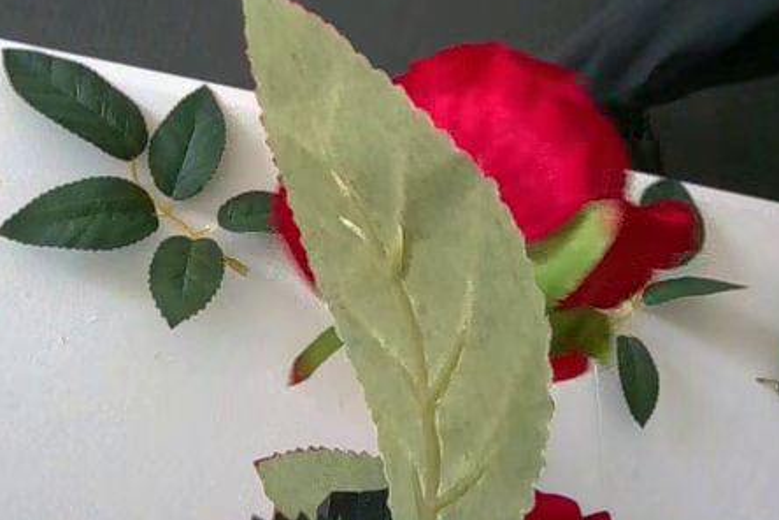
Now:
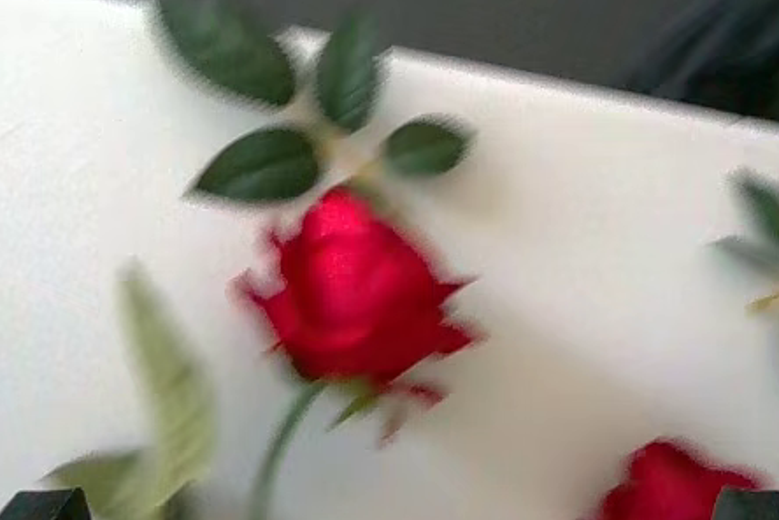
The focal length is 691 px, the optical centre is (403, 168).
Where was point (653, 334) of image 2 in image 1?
hidden
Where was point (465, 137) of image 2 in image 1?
hidden
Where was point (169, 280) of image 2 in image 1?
out of view
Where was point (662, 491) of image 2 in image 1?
out of view
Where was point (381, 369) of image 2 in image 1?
moved
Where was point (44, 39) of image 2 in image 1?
out of view
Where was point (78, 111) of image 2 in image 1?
out of view
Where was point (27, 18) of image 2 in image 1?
out of view
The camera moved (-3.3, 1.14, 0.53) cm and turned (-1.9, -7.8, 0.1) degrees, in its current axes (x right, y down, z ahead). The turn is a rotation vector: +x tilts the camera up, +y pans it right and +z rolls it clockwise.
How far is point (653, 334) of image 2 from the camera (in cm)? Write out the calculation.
In image 1: hidden, so can't triangulate
Depth ≈ 33.0 cm
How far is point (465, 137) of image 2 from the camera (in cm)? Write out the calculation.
In image 1: hidden, so can't triangulate
Depth ≈ 32.2 cm
